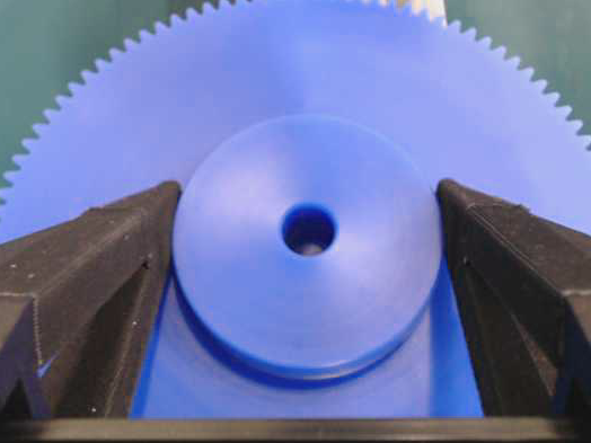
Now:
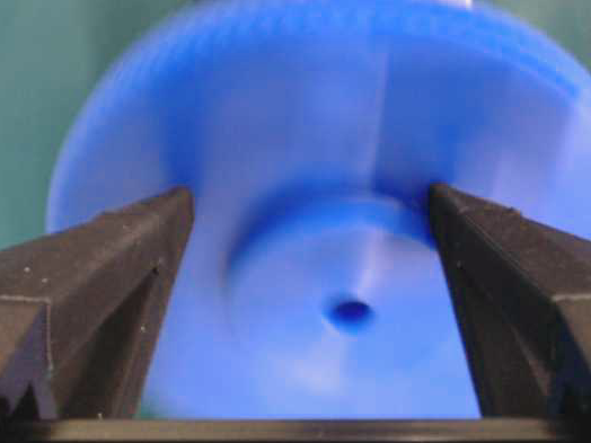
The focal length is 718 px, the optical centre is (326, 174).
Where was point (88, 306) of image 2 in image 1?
on the gripper
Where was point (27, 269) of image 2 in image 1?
on the gripper
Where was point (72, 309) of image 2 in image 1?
on the gripper
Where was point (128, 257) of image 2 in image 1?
on the gripper
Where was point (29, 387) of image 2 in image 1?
on the gripper
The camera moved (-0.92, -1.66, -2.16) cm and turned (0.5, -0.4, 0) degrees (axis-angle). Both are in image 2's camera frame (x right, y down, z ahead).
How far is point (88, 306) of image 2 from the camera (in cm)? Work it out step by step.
Same point in image 1: it moves with the camera, so can't triangulate
Depth ≈ 9.5 cm
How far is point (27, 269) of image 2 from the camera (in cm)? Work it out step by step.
Same point in image 1: it moves with the camera, so can't triangulate
Depth ≈ 9.4 cm
